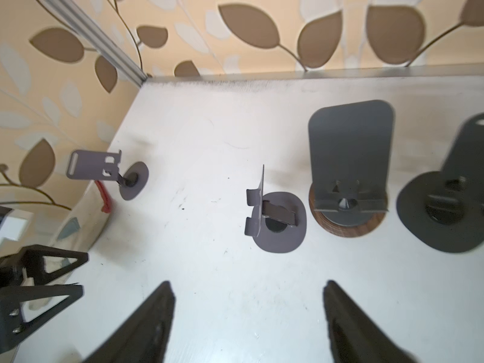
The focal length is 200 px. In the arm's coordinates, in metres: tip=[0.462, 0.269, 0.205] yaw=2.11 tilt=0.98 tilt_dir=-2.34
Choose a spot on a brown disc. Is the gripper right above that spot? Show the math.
Brown disc: pixel (357, 231)
Going straight down, the gripper lands at: (301, 287)
Gap right in the image: about 0.075 m
Gap up in the image: about 0.058 m
Image right, in the arm's axes = (cos(yaw), sin(yaw)) = (cos(2.11), sin(2.11)) = (-0.513, 0.858)
Image up, in the arm's axes = (-sin(yaw), cos(yaw)) = (-0.858, -0.513)
Move = gap right * image right + gap up * image up = 0.075 * (-0.513, 0.858) + 0.058 * (-0.858, -0.513) = (-0.088, 0.035) m
New position = tip + move = (0.462, 0.269) + (-0.088, 0.035) = (0.374, 0.304) m
Length of the move = sqrt((-0.088)^2 + 0.035^2) = 0.095 m
Lined up (within 0.02 m)? 0.095 >= 0.02, so no
